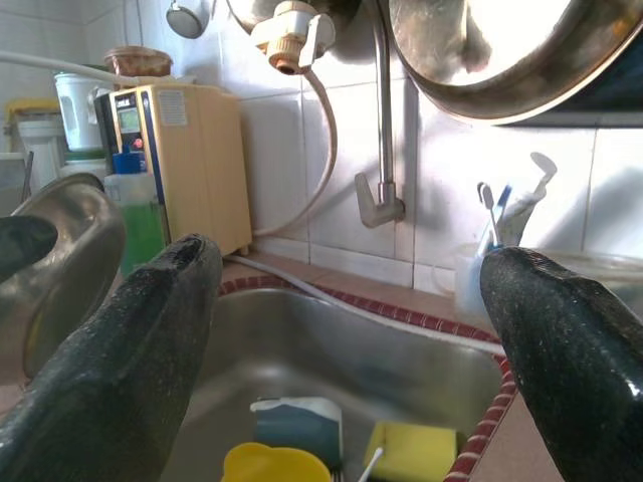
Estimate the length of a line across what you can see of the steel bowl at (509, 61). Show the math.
True span ~ 19.0 cm
Edges: (403, 61), (613, 61)
Span in the image = 613 - 403 = 210 px
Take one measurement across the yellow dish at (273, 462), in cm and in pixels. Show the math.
True span ~ 9.6 cm
Edges: (224, 462), (322, 462)
Span in the image = 322 - 224 = 98 px
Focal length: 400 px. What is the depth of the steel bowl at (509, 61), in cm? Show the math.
Depth = focal length * true span / span in the image = 400 * 19.0 / 210 = 36.2 cm
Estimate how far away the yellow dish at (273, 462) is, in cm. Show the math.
Depth = focal length * true span / span in the image = 400 * 9.6 / 98 = 39.2 cm
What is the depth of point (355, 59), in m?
0.533
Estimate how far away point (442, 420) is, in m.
0.450
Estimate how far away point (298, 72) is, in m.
0.365
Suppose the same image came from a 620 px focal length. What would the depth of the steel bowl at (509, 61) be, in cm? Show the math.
Depth = focal length * true span / span in the image = 620 * 19.0 / 210 = 56.1 cm
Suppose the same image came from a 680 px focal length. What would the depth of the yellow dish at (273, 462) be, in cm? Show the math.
Depth = focal length * true span / span in the image = 680 * 9.6 / 98 = 66.6 cm
